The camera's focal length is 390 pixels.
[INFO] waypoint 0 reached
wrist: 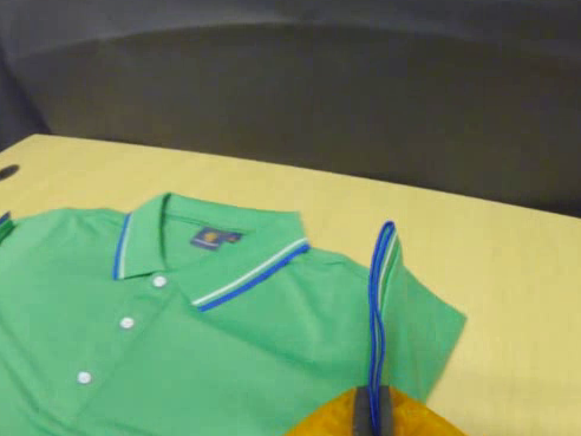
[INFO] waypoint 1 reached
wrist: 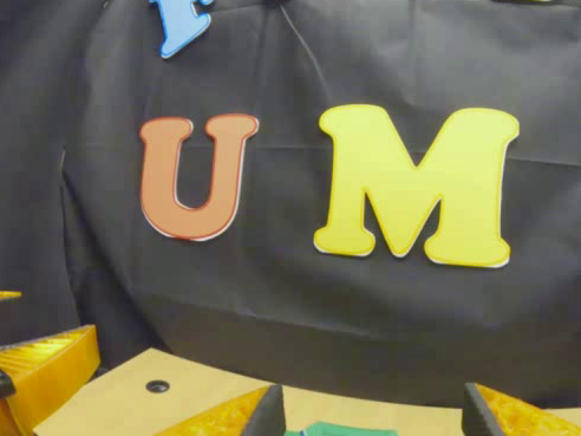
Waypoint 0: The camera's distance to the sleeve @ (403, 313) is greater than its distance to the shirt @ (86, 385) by 5.1 cm.
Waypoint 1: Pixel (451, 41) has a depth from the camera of 63.1 cm.
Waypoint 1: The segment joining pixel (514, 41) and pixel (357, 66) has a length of 32.6 cm.
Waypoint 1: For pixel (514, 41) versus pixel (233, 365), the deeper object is pixel (233, 365).
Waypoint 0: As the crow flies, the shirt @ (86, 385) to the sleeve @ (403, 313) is 21.1 cm.
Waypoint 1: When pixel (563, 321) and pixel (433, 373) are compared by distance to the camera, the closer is pixel (563, 321).
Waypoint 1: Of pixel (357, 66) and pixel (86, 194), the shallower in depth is pixel (357, 66).
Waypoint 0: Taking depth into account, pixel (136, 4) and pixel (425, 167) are 43.2 cm apart.
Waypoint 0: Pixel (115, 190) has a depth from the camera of 40.8 cm.
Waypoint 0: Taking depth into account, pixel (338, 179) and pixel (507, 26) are 25.7 cm apart.
